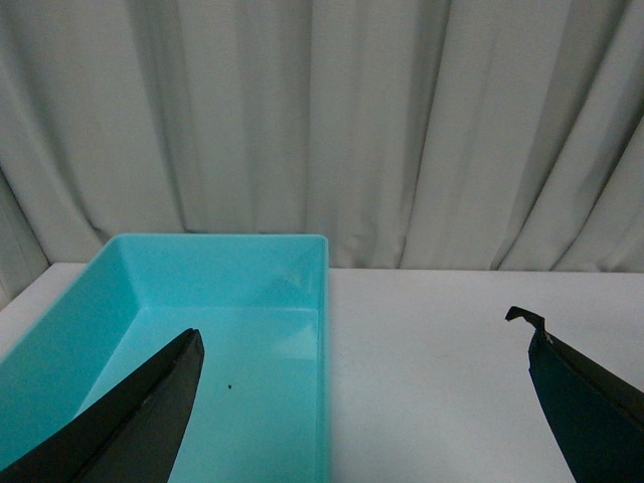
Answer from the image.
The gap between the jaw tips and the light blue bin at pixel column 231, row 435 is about thirty centimetres.
